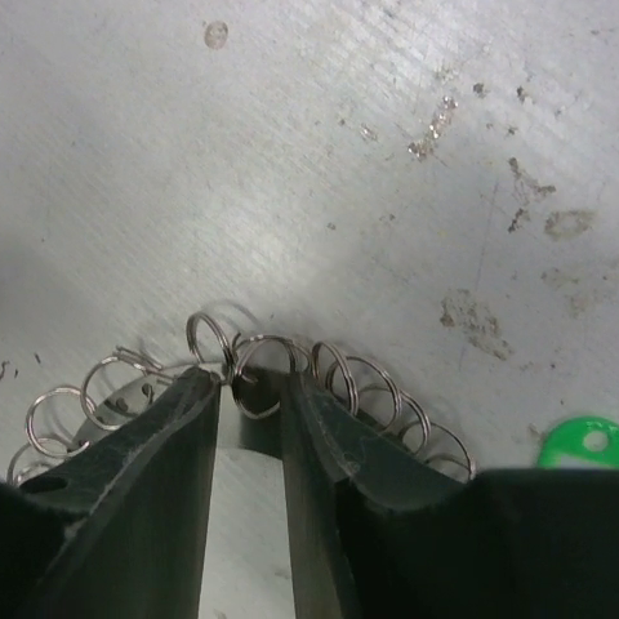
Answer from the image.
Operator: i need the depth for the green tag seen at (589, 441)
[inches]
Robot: 5.6 inches
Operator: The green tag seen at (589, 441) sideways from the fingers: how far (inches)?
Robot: 3.5 inches to the right
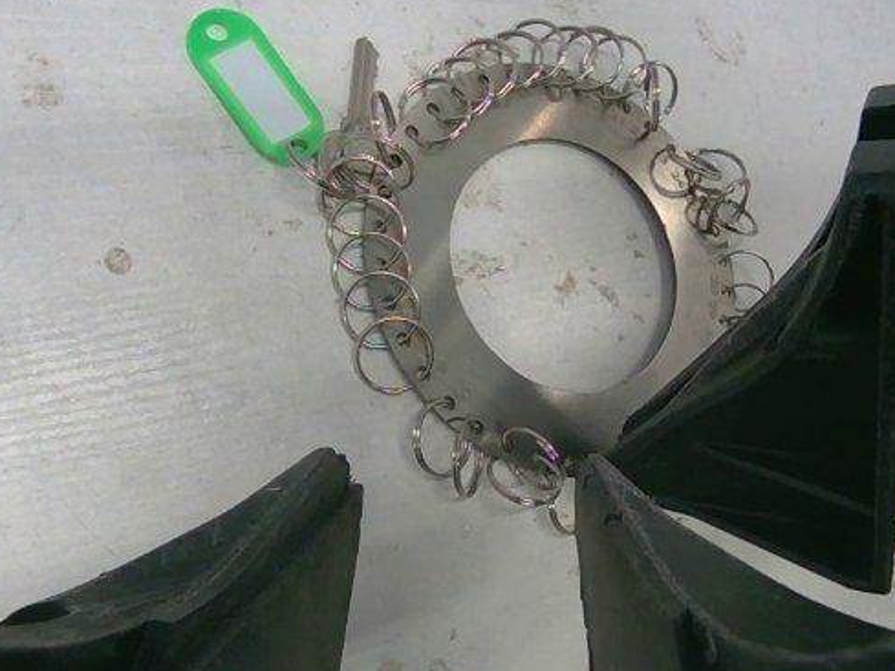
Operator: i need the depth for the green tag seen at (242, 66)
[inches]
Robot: 8.9 inches
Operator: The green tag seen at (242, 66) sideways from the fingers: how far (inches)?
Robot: 2.6 inches to the left
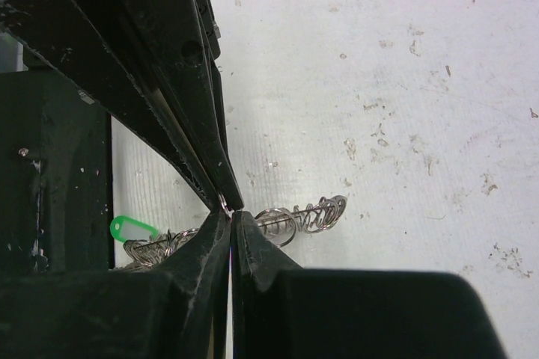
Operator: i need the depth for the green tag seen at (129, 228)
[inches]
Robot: 11.4 inches
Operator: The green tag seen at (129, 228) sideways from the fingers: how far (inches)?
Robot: 3.6 inches to the left
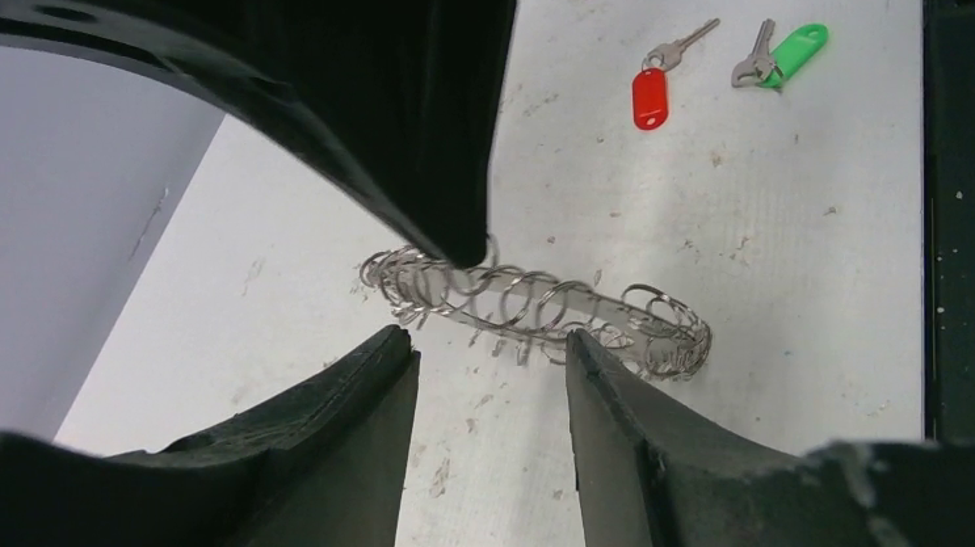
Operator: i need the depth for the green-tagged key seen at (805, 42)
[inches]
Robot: 12.9 inches
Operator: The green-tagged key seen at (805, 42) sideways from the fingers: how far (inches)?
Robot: 6.9 inches to the right
